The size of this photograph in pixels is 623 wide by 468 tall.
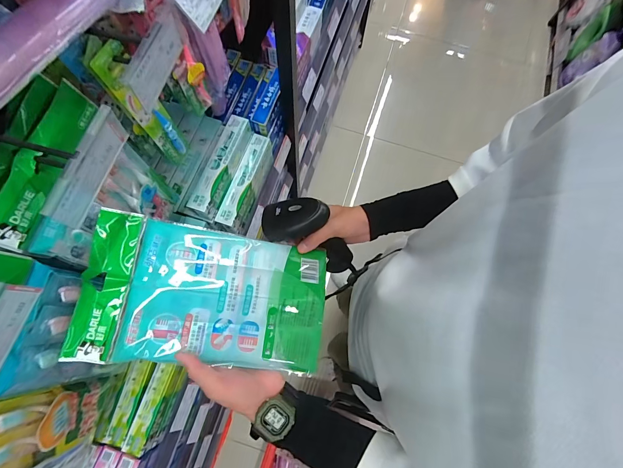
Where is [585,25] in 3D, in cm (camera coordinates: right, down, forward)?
(143.5, -109.4, 163.0)

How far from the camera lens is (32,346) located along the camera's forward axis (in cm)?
32.9

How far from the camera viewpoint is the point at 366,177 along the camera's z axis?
1848mm

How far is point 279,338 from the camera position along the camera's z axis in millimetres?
393

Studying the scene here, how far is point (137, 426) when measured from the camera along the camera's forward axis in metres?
0.549

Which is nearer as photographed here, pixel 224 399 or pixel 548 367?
pixel 548 367

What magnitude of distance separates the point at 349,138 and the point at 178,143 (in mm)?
1425

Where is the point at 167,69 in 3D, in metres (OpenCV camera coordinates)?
(-0.151, -0.172, 0.325)

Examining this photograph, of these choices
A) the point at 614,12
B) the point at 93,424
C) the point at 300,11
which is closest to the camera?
the point at 93,424

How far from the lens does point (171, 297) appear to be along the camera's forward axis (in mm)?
360

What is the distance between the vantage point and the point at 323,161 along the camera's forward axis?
6.179 ft

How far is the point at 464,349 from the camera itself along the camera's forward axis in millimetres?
251

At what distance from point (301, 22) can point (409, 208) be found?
635 millimetres

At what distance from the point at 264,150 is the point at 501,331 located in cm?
59.2

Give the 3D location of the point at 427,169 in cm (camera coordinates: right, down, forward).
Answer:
(66.0, -36.9, 177.2)

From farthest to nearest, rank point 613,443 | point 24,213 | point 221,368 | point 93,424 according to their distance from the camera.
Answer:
point 93,424, point 221,368, point 24,213, point 613,443

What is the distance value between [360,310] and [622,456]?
1.423 ft

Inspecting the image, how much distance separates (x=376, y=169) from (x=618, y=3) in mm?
1339

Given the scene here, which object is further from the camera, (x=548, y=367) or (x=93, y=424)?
(x=93, y=424)

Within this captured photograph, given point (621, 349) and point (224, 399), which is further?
point (224, 399)

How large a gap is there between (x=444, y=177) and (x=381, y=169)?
0.365m

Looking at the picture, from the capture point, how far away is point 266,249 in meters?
0.422

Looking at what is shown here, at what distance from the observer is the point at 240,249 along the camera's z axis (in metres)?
0.406
